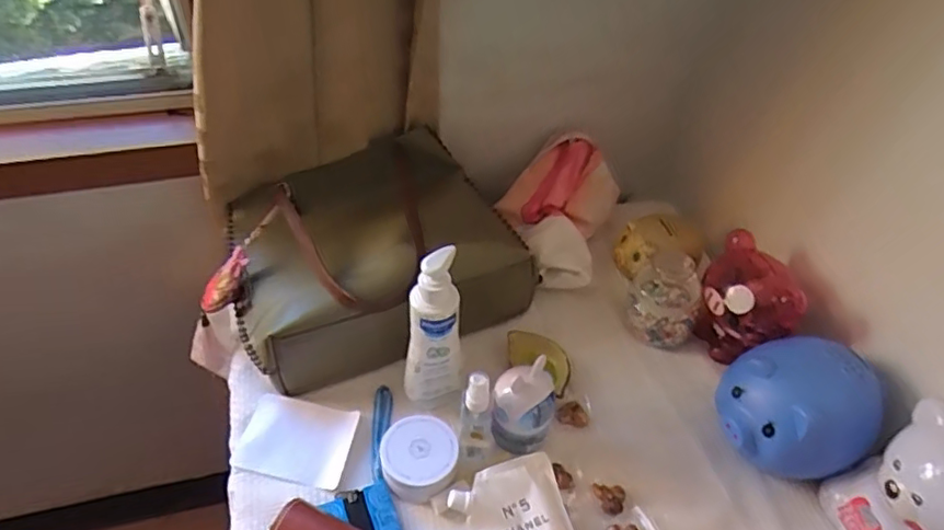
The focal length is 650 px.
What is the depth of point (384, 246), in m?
0.757
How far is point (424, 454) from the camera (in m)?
0.641
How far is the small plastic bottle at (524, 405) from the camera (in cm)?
66.7
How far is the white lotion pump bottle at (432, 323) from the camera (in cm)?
65.9
